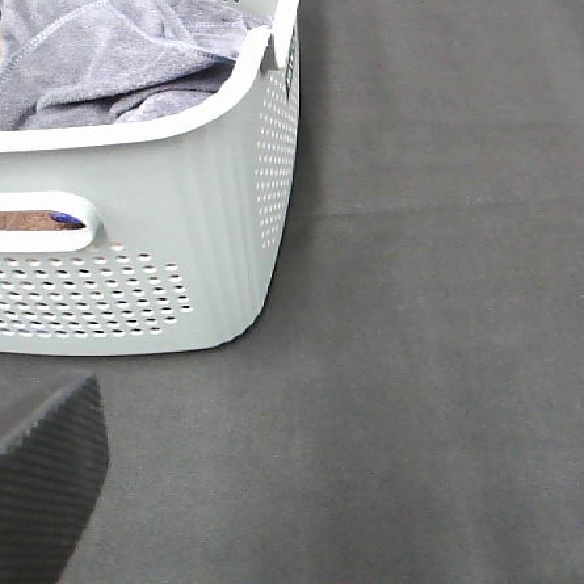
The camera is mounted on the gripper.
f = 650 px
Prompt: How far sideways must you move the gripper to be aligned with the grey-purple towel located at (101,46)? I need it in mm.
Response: Left 165 mm

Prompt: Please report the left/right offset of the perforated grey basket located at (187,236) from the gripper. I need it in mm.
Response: Left 76 mm

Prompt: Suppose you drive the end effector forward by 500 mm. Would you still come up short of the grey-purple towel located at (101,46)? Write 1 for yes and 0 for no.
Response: 0

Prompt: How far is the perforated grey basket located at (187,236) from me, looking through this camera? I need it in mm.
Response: 306 mm

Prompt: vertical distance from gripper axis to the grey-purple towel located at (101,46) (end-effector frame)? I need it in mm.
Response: Up 39 mm

